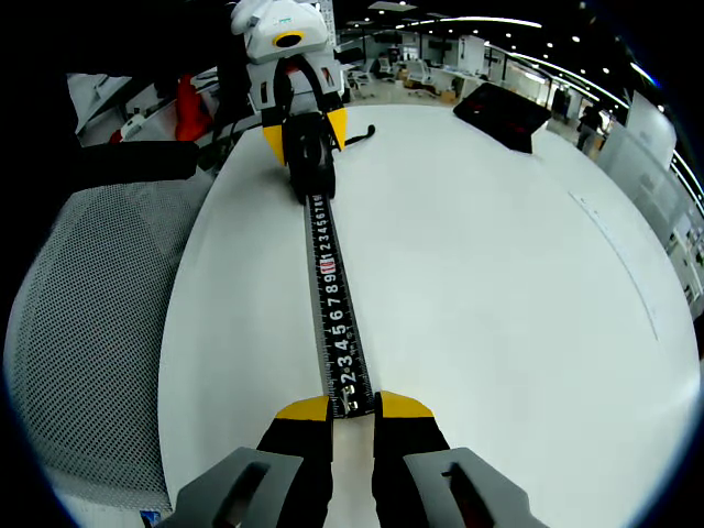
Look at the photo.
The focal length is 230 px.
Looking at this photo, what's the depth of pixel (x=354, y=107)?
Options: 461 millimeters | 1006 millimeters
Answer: 461 millimeters
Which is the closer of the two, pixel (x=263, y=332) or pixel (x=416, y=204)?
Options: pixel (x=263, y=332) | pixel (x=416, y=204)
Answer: pixel (x=263, y=332)
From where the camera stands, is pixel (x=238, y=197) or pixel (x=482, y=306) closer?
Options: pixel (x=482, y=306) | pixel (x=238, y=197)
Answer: pixel (x=482, y=306)
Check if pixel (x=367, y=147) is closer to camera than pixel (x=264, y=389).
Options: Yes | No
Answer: No
